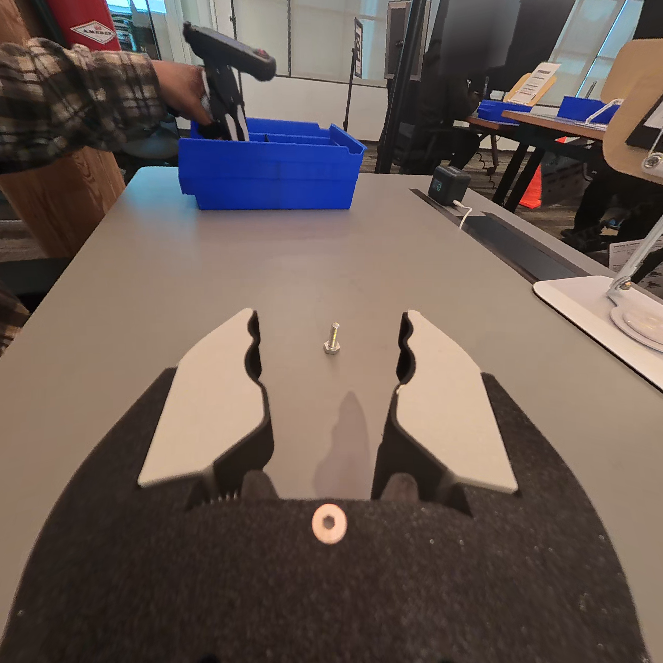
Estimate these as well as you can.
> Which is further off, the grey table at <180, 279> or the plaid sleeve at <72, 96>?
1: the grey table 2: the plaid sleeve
2: the plaid sleeve
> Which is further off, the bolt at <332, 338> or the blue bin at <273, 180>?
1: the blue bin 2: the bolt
1: the blue bin
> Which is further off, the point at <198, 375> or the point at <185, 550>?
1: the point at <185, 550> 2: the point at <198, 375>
2: the point at <198, 375>
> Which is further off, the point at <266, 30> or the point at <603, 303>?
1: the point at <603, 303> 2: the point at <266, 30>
2: the point at <266, 30>
